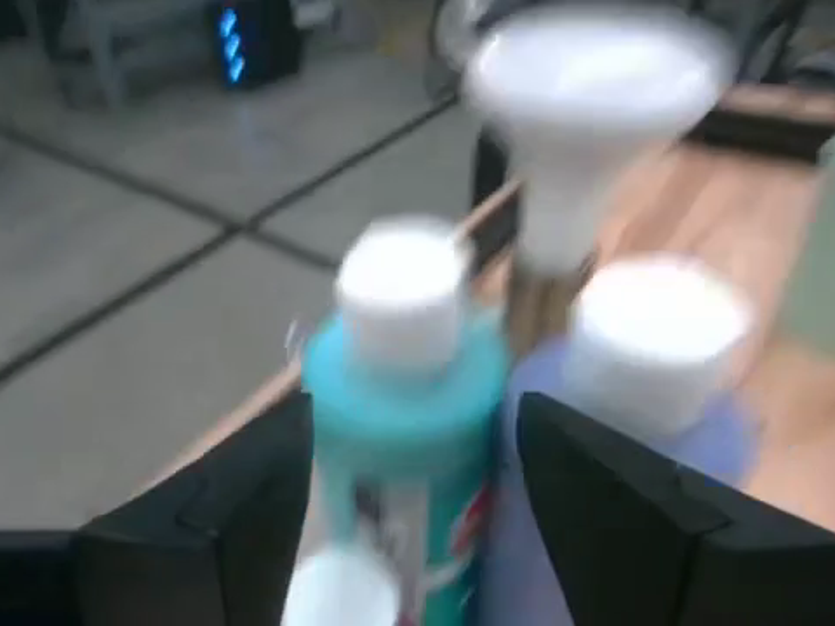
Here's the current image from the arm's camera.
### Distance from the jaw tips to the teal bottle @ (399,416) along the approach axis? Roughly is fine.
about 1 cm

